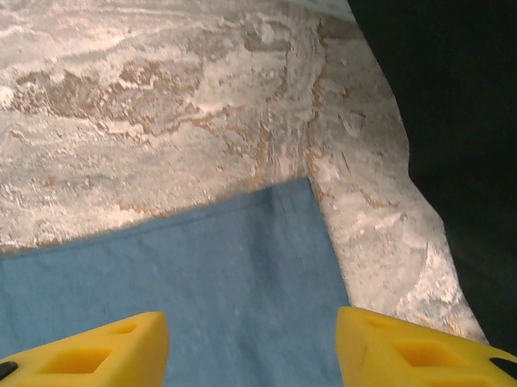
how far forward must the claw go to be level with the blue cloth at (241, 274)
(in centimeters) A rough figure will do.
7 centimeters

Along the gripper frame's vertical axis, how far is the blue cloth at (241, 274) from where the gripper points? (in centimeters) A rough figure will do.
down by 4 centimeters

